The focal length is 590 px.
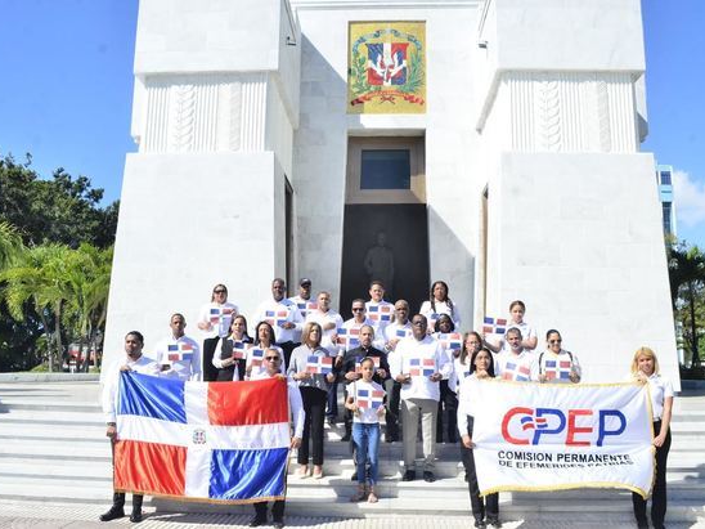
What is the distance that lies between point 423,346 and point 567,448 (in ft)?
6.18

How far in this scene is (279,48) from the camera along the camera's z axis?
1204 cm

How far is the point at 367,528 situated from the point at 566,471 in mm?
2106

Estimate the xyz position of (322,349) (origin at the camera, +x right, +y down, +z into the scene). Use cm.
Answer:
(-36, 102, 705)

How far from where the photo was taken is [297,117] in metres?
14.6

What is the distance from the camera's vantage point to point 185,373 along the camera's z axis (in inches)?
284

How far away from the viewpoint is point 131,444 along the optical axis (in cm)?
639

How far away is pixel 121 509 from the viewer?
6.33 m

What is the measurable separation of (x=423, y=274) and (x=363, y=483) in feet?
28.2

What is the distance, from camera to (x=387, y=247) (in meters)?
14.6

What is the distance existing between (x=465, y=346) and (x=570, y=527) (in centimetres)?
216

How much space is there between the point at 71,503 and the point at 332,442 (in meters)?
3.08

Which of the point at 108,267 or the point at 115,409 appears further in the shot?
the point at 108,267

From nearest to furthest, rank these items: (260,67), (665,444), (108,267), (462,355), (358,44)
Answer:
(665,444) → (462,355) → (260,67) → (358,44) → (108,267)

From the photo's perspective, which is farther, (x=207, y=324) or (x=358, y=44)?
(x=358, y=44)

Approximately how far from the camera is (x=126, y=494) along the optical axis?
22.1 feet

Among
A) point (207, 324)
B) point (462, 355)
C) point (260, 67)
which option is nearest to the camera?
point (462, 355)

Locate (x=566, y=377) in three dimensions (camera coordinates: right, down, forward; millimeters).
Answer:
(2474, 1308, 6765)

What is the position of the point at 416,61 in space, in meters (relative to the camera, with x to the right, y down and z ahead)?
(1.60, -5.11, 14.77)

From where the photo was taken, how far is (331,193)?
14.6 meters

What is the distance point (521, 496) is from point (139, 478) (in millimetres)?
4105

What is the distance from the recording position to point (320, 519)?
6.23m
